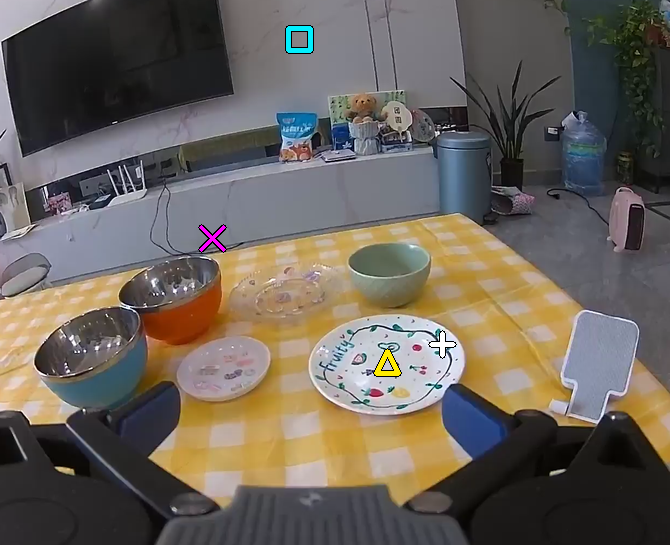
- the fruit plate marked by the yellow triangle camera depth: 0.39m
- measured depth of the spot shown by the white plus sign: 0.40m
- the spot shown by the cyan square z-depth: 1.74m
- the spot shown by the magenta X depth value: 1.84m
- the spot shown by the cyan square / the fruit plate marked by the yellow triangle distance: 1.83m
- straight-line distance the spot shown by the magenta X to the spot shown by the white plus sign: 1.61m
